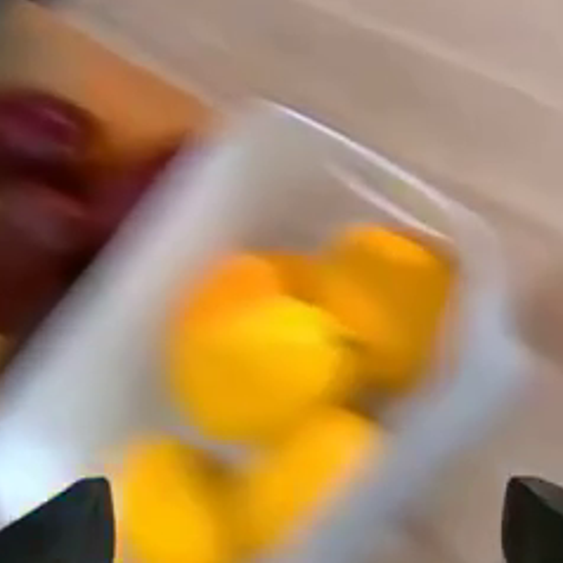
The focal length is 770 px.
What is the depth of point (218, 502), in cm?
30.3
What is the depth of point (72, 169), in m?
0.441
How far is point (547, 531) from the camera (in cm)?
9.4
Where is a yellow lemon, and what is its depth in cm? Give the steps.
Pixel: (292, 481)
Edges: (240, 534), (359, 415)
Apparent size = sqrt((359 - 240)^2 + (534 - 415)^2) = 168 px
Actual size ≈ 6.3 cm
Distance = focal length * actual size / apparent size = 770 * 6.3 / 168 = 28.9 cm
